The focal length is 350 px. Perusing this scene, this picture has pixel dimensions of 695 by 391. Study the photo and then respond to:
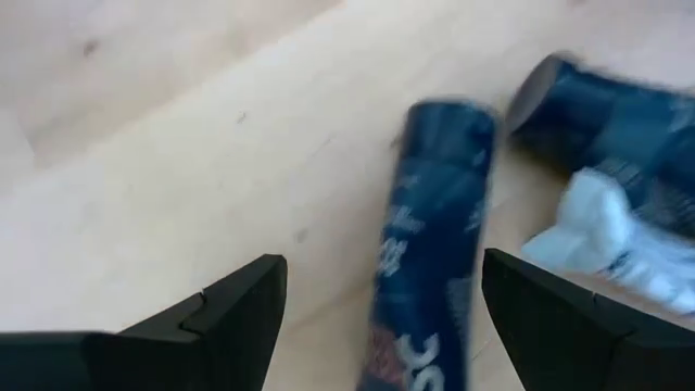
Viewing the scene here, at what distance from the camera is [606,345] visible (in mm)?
60

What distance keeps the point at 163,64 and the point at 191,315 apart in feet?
0.415

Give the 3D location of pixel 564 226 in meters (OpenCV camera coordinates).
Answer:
(0.074, 0.009, 0.121)

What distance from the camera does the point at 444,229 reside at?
110 mm

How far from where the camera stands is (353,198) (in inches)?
5.65

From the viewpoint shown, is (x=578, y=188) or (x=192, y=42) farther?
(x=192, y=42)

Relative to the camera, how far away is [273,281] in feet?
0.297

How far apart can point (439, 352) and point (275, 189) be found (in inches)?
3.37

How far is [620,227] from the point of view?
11.8 centimetres

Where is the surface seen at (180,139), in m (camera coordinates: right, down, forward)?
(-0.071, -0.025, 0.146)

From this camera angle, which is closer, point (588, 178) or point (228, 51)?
point (588, 178)

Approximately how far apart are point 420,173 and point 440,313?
0.145ft

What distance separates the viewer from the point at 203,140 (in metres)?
0.146

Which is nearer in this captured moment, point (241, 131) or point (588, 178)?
point (588, 178)

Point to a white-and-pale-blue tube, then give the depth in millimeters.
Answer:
(608, 235), 117 millimeters

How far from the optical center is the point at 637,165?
0.378 ft

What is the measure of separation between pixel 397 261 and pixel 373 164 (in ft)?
0.161

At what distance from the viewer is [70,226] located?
14.3 centimetres

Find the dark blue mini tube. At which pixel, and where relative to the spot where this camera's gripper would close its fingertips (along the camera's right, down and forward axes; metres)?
[428, 239], offset (0.014, -0.007, 0.000)
